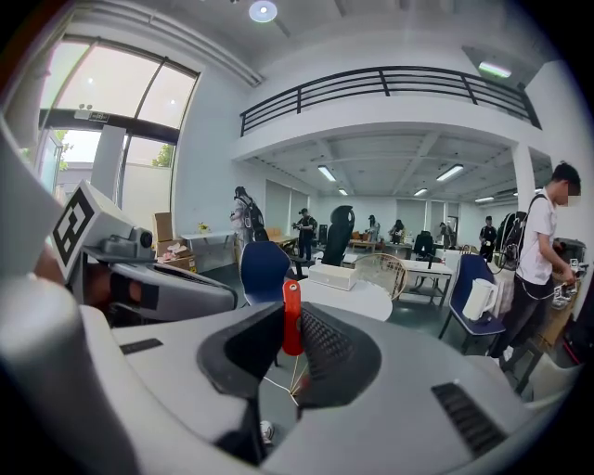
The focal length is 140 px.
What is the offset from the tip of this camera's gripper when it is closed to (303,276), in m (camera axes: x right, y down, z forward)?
(0.084, 0.340, 1.223)

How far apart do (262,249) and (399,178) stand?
502.6cm

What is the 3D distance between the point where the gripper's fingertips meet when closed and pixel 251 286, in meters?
1.07

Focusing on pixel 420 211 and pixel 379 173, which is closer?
pixel 379 173

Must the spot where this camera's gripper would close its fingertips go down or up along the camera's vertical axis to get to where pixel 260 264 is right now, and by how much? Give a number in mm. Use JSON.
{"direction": "down", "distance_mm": 185}

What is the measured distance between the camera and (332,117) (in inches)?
64.99

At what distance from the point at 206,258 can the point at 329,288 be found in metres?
2.59

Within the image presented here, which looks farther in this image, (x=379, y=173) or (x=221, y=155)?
(x=379, y=173)

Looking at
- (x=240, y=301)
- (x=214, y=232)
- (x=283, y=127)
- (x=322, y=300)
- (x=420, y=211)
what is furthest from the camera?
(x=420, y=211)

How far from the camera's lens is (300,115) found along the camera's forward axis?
1.88 meters

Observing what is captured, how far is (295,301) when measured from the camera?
0.11m

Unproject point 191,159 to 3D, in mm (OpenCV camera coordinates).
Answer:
(-1951, -1446, 2102)

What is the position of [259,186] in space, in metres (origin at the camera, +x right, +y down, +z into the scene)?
(-1.005, -1.373, 3.772)

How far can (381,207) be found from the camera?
5.20 m

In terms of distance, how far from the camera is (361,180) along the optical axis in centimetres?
466.2

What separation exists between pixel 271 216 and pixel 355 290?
13.373 feet

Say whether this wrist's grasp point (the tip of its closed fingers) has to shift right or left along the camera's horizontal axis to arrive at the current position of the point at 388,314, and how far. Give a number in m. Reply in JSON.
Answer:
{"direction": "right", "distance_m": 0.364}

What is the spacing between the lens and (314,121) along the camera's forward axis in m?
1.79

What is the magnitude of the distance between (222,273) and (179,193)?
66.35 inches

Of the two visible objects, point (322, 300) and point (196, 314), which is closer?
point (196, 314)

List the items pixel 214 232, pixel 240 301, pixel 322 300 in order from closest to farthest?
pixel 322 300 → pixel 240 301 → pixel 214 232

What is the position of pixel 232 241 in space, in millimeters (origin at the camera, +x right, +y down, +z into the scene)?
(-1364, 133, 2909)

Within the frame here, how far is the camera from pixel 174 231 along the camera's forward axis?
6.775ft

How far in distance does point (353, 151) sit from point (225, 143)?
2.89 metres

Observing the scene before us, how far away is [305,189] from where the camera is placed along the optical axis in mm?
5840

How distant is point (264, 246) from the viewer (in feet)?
3.88

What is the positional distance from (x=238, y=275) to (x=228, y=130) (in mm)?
3188
